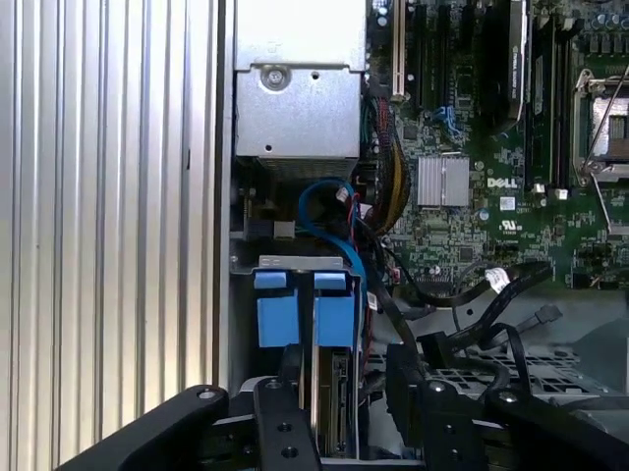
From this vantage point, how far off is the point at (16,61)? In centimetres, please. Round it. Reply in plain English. The point at (16,61) lies at roughly 36 cm from the camera.
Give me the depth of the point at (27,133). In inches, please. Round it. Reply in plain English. The distance between the lens and the point at (27,133) is 14 in.
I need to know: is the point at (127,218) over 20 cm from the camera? yes
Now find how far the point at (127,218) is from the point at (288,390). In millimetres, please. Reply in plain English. The segment joining the point at (288,390) and the point at (127,218) has a length of 312 mm.
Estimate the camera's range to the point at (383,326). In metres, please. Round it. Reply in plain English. The z-distance from the camera to the point at (383,326) is 0.35 m.
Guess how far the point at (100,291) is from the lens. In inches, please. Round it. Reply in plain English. The point at (100,291) is at a depth of 14 in.
